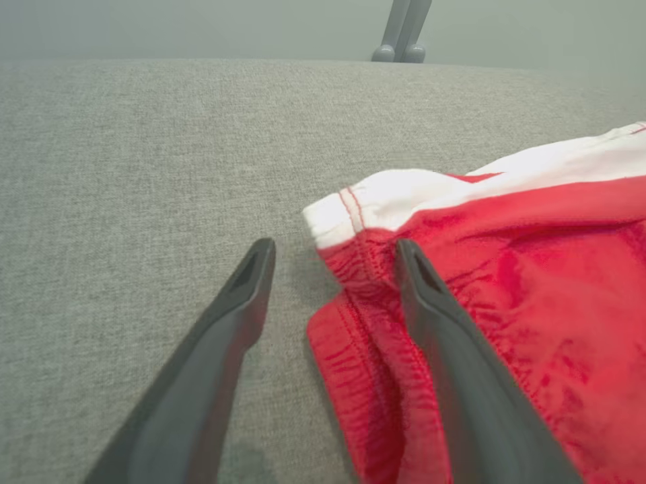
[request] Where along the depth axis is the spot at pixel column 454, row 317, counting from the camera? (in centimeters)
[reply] The depth is 7.8cm.
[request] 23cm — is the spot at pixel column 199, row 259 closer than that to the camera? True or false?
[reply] True
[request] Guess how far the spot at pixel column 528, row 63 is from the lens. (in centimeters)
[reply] About 64.9cm from the camera.
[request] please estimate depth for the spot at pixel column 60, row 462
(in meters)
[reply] 0.096m.
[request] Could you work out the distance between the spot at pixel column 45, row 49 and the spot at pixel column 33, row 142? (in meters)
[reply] I'd say 0.417m.
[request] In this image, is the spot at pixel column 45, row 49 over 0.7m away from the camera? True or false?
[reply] False
